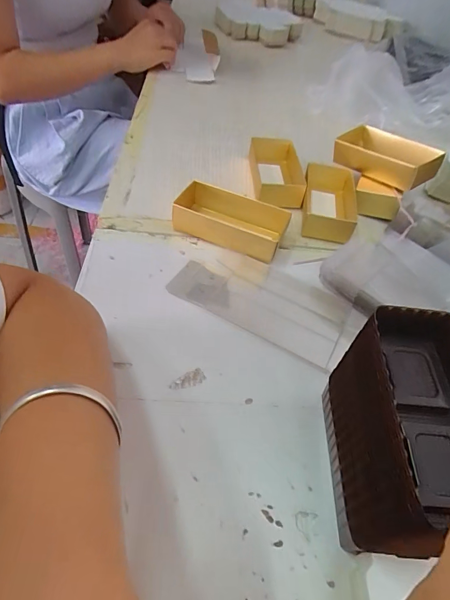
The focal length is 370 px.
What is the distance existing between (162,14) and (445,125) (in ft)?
1.90

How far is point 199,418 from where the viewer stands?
269 millimetres

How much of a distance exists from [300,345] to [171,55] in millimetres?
648

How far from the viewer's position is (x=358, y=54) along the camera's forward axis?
560mm

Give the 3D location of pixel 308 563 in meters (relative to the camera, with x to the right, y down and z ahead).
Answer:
(0.051, 0.160, 0.216)

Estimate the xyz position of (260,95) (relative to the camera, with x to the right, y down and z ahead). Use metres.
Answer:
(0.064, -0.360, 0.669)

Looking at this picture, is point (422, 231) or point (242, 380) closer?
point (242, 380)

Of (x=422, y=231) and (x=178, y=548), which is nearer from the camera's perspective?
(x=178, y=548)

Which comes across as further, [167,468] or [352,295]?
[352,295]

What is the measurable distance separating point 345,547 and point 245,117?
2.248ft

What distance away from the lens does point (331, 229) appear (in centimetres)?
41.0

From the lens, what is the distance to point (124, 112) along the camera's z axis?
88.8cm

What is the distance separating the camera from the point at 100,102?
2.788 ft

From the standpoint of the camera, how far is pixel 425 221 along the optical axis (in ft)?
1.26

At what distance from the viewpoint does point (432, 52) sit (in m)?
0.75

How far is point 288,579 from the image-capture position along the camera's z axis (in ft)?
0.69

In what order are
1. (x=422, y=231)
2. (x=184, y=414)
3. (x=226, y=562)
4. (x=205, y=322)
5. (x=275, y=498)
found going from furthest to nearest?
(x=422, y=231)
(x=205, y=322)
(x=184, y=414)
(x=275, y=498)
(x=226, y=562)

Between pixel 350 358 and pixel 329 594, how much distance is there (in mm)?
139

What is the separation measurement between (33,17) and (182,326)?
0.89 m

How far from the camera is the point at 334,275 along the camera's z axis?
35.3cm

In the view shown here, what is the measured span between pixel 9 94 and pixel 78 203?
0.25 metres

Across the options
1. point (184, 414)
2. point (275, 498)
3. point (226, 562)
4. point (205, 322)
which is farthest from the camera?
point (205, 322)

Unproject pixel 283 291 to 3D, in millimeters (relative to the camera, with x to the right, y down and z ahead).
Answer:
(57, -7, 363)
